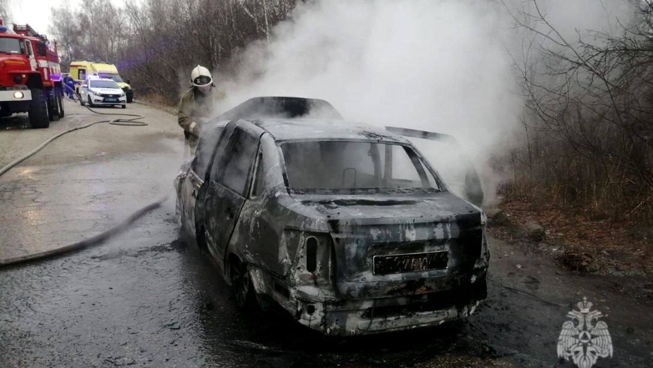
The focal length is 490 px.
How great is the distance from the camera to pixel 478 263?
10.3 feet

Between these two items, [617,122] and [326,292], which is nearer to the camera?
[326,292]

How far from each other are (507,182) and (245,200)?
5.06 metres

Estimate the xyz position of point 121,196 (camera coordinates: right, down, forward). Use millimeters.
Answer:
(-3067, 188, 7258)

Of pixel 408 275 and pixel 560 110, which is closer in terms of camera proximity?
pixel 408 275

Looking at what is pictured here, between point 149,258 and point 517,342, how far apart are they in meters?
3.43

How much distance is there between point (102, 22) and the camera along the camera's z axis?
67188mm

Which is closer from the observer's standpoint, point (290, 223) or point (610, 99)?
point (290, 223)

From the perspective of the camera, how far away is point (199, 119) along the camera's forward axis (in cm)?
703

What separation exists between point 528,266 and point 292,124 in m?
2.81

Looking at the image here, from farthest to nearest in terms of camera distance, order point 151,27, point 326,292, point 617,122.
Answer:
point 151,27
point 617,122
point 326,292

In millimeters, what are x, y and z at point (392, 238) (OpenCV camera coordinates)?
(388, 324, 2867)

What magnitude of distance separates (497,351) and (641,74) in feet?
12.9

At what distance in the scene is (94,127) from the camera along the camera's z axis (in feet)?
50.3

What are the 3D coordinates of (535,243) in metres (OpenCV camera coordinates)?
(2.39, 0.68, 5.55)

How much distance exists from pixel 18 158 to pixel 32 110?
5201 millimetres

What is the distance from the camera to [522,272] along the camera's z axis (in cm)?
471

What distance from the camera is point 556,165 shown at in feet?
21.4

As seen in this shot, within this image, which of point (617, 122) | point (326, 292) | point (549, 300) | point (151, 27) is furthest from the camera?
point (151, 27)

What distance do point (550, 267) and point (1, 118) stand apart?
18.8 m

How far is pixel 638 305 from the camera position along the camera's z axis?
13.1 ft

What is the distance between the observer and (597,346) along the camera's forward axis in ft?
10.8

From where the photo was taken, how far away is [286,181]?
328 cm
